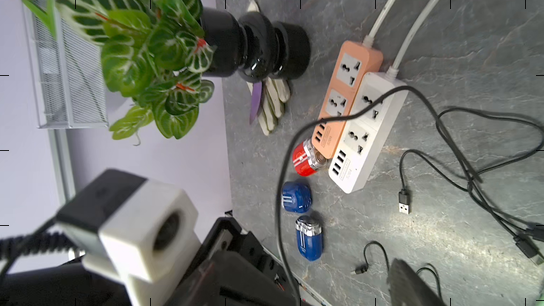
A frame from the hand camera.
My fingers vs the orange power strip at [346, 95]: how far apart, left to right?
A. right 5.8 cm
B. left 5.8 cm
A.

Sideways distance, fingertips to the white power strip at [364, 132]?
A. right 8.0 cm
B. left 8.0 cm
A.

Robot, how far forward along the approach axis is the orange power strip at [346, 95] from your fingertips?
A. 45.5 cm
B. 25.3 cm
B.

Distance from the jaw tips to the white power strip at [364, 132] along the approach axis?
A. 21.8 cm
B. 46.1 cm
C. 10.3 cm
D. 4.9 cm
A.

